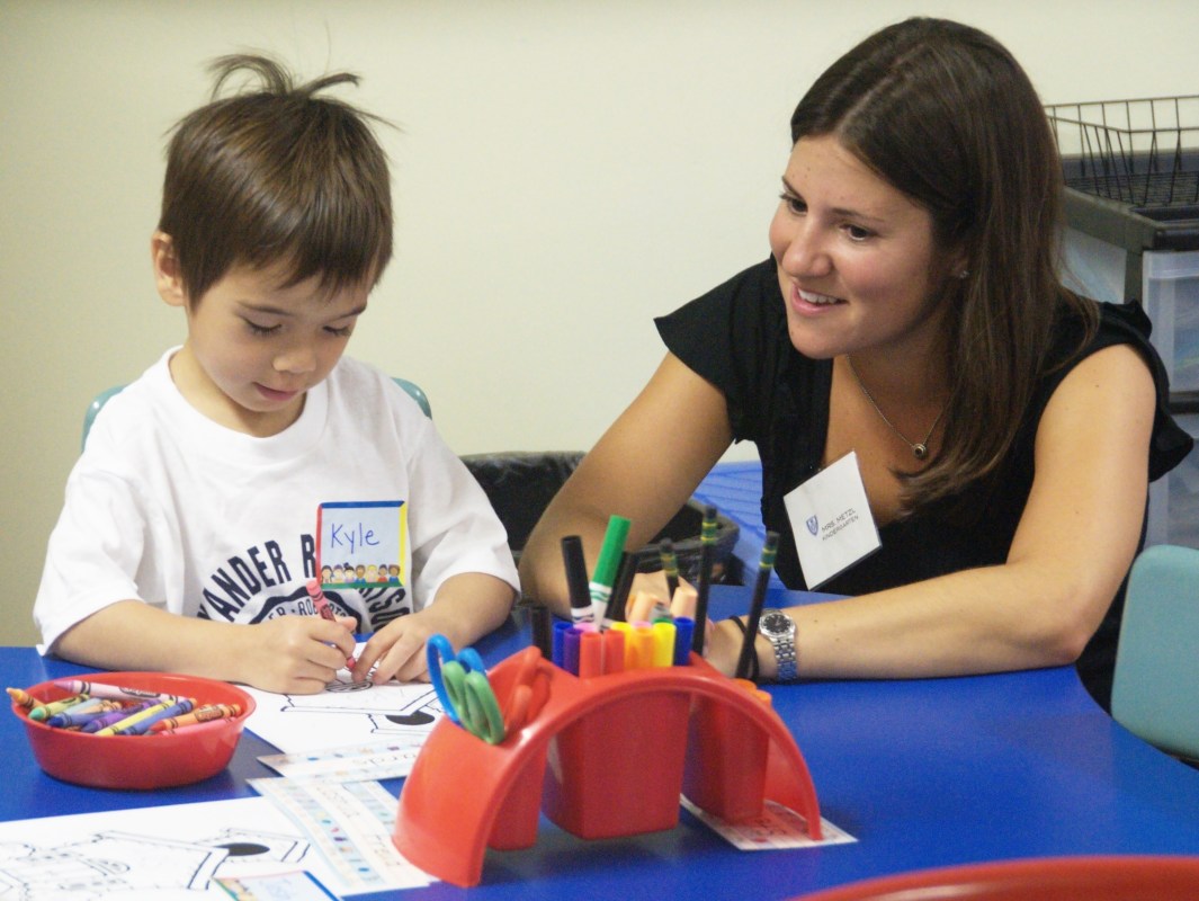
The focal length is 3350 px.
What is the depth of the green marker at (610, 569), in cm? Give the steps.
Edges: (625, 517), (594, 620)
Actual size across the line of sight ~ 7.1 cm
Apparent size = sqrt((625 - 594)**2 + (620 - 517)**2) = 108 px
Depth = focal length * actual size / apparent size = 3350 * 7.1 / 108 = 220.2 cm
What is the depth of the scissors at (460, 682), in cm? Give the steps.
Edges: (442, 635), (484, 741)
Actual size across the line of sight ~ 7.4 cm
Apparent size = sqrt((484 - 442)**2 + (741 - 635)**2) = 114 px
Depth = focal length * actual size / apparent size = 3350 * 7.4 / 114 = 217.5 cm
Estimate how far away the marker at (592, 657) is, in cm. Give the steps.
Edges: (592, 631), (590, 677)
Actual size across the line of sight ~ 3.0 cm
Apparent size = sqrt((592 - 590)**2 + (677 - 631)**2) = 46 px
Depth = focal length * actual size / apparent size = 3350 * 3.0 / 46 = 218.5 cm
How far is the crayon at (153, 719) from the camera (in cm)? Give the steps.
Edges: (122, 735), (191, 701)
Actual size across the line of sight ~ 5.3 cm
Apparent size = sqrt((191 - 122)**2 + (735 - 701)**2) = 77 px
Depth = focal length * actual size / apparent size = 3350 * 5.3 / 77 = 230.6 cm
